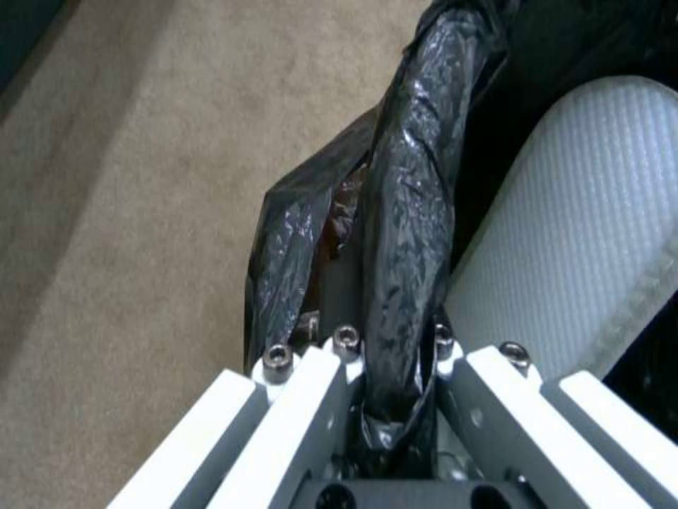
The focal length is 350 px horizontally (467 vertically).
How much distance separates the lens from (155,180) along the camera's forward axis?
601 millimetres

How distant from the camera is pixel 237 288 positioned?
0.586 m

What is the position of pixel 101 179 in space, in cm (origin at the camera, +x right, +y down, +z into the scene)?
(-38.9, -9.1, 56.8)

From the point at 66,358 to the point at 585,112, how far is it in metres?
0.594

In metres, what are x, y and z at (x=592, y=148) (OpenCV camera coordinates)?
(0.128, -0.039, 0.172)

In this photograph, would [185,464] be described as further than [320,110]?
No

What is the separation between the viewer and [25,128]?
552mm

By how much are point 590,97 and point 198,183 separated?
0.595 m

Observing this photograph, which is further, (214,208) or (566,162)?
(214,208)

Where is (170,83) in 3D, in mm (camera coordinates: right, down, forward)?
(-330, -252, 682)

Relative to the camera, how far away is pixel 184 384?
1.659ft

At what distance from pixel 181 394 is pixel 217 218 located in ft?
0.762

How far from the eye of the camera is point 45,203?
0.524 meters

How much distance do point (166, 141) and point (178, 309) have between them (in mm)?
250

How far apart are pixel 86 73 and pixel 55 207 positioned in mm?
215

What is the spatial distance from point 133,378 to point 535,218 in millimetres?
515

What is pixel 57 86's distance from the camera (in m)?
0.595

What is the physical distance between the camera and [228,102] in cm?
71.8

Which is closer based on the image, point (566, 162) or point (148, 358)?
point (566, 162)

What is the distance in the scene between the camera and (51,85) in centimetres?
59.1

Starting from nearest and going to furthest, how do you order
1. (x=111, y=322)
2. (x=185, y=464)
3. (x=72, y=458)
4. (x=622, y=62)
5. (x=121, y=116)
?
(x=185, y=464) → (x=622, y=62) → (x=72, y=458) → (x=111, y=322) → (x=121, y=116)

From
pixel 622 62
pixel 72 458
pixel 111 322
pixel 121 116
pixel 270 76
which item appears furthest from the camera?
pixel 270 76

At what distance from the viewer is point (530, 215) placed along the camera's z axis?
0.192 meters
